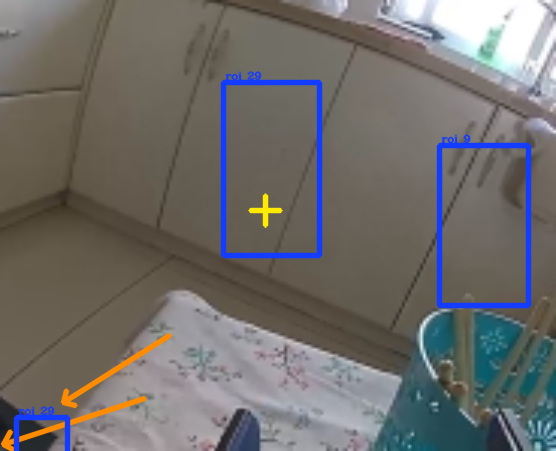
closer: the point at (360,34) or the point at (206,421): the point at (206,421)
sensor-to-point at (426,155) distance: 1.103m
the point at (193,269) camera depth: 1.375m
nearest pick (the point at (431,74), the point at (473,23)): the point at (431,74)
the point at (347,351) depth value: 1.217m
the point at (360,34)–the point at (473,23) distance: 0.707m
